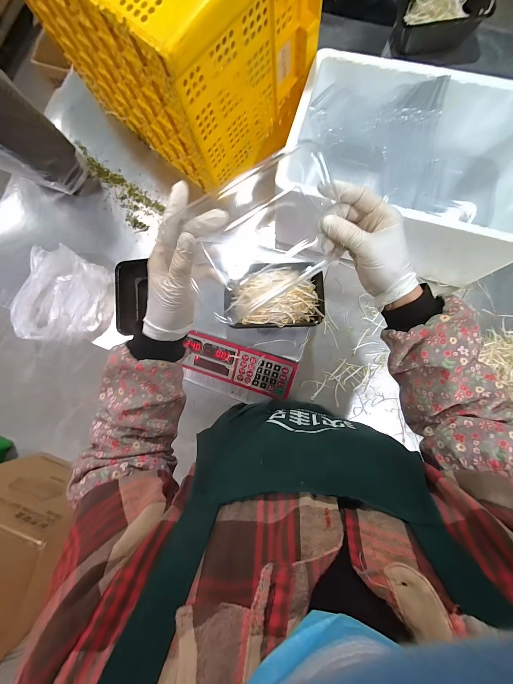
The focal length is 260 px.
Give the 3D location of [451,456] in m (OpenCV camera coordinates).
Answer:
(0.212, 0.124, 0.285)

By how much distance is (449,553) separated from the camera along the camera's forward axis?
0.210 m

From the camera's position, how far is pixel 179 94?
417 mm

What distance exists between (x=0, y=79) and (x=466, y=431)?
966 mm

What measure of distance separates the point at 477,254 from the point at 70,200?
0.992 meters

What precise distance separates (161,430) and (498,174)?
2.793 ft

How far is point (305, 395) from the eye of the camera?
616 mm

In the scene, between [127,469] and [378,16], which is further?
[378,16]

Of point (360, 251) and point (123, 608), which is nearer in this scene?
point (123, 608)

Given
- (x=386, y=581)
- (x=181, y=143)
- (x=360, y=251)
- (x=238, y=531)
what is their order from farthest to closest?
1. (x=181, y=143)
2. (x=360, y=251)
3. (x=238, y=531)
4. (x=386, y=581)

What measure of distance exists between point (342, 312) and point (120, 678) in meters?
0.633

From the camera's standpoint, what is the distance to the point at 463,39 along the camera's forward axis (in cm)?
56.8

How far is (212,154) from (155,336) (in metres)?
0.472

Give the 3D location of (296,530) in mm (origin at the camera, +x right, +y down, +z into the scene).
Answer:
(34, 160, 224)

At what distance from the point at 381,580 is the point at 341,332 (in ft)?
1.653

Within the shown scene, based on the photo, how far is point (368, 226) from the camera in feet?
0.932

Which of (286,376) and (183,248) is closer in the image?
(183,248)

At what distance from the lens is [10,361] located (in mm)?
1496

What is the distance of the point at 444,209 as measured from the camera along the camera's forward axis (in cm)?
57.0

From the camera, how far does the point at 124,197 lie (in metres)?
0.728

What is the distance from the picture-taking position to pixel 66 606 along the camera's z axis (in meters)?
0.182

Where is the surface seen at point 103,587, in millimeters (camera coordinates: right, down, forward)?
(-109, 175, 187)

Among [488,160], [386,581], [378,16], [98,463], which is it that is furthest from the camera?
[378,16]
